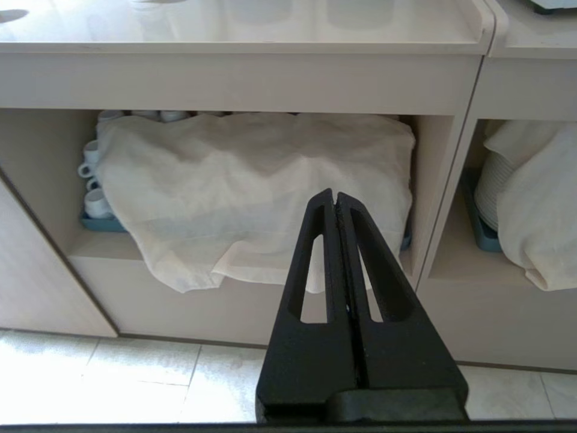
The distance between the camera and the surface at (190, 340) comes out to 1175mm.
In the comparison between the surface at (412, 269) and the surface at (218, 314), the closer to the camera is the surface at (412, 269).
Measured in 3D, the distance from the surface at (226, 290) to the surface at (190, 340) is 332mm.
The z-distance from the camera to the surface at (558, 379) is 1034mm.
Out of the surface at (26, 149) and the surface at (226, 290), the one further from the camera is the surface at (226, 290).
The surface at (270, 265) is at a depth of 867mm.
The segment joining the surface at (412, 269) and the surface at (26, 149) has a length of 828mm.
